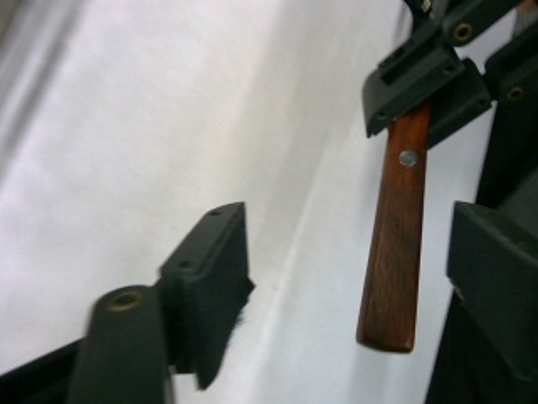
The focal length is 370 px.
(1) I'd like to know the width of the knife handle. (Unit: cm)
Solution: 1.4 centimeters
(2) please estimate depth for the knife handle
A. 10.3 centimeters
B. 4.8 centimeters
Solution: A.
